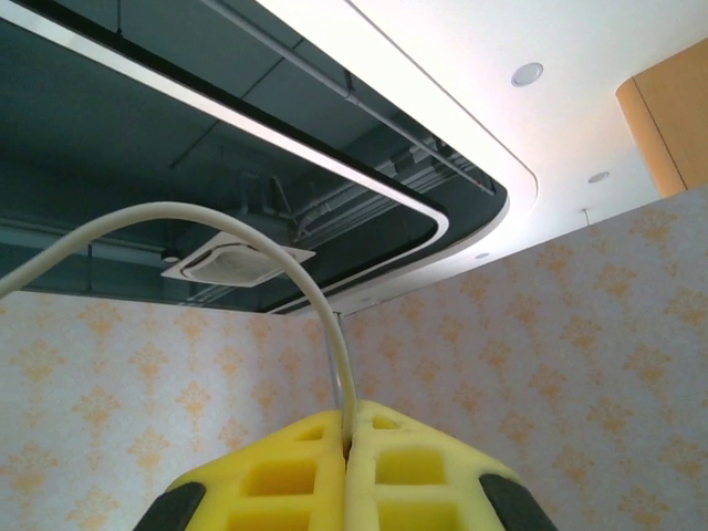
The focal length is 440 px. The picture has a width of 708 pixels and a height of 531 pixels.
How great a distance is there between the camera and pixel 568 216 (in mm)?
3624

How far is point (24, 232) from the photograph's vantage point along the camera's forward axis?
296.4 cm

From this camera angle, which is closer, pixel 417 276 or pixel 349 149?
pixel 349 149

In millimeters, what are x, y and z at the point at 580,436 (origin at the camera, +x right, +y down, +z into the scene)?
(353, 259, 657)

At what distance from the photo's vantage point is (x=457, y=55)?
5.904ft

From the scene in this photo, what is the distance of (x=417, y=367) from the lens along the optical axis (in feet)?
2.785

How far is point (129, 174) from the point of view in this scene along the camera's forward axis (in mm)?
3322

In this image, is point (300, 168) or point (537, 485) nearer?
point (537, 485)

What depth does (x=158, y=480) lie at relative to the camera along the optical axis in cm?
61.1

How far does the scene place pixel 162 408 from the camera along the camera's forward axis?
2.120 ft

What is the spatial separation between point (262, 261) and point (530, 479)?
10.119 ft

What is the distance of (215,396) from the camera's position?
719 millimetres

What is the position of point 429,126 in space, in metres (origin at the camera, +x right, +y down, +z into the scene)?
(0.413, -0.713, 2.212)

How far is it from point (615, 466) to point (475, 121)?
6.382 feet

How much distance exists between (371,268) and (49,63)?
101.60 inches

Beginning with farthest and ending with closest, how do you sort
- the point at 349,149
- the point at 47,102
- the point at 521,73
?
the point at 349,149
the point at 47,102
the point at 521,73

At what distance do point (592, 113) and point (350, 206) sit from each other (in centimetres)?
179.0
